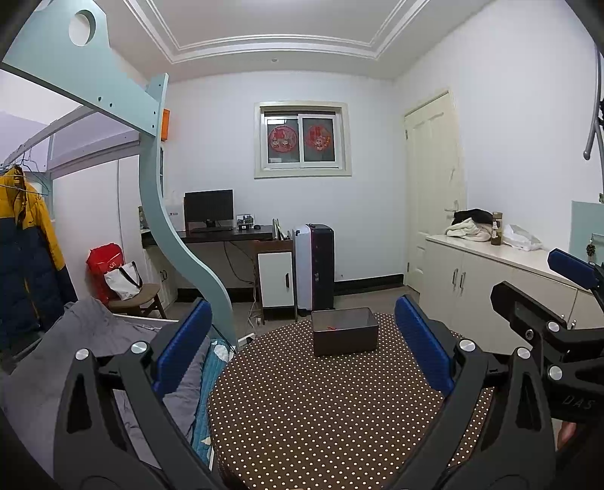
* **measured depth of the spot at <424, 57>:** 5.3 ft
* **measured depth of the dark open box at <345, 331>:** 1.4 ft
* **measured depth of the round table at <321, 407>:** 1.0 ft
* **measured depth of the spot at <362, 233>:** 8.2 ft
* **measured depth of the spot at <407, 215>:** 8.2 ft
